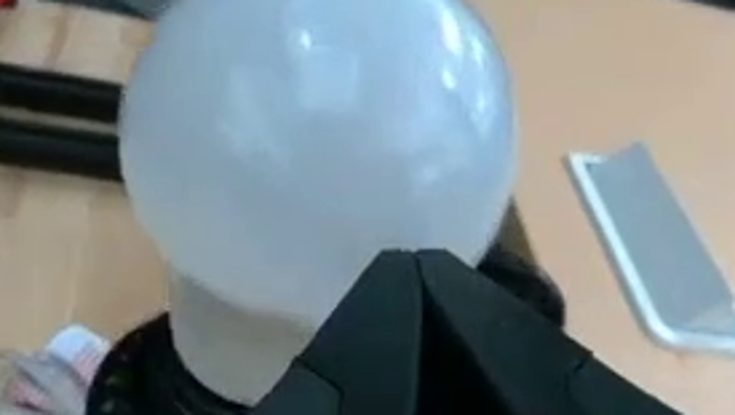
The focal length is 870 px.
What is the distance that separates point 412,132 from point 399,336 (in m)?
0.050

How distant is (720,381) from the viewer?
1.709 feet

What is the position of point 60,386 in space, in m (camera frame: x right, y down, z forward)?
(-0.134, 0.078, 0.384)

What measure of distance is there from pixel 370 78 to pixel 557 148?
0.559m

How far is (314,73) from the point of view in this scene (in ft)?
0.409

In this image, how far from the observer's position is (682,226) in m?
0.592

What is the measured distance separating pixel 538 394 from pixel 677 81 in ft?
2.679

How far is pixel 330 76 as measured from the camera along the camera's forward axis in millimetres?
125

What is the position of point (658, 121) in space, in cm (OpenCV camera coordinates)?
(25.1, -7.5, 75.0)

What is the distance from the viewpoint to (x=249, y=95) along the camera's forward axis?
124 millimetres

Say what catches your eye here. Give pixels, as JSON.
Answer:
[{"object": "bulb", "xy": [316, 135]}]

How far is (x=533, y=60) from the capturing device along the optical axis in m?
0.768

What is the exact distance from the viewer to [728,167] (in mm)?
725

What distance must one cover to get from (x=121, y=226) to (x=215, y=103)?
0.369 m

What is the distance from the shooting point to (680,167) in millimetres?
700
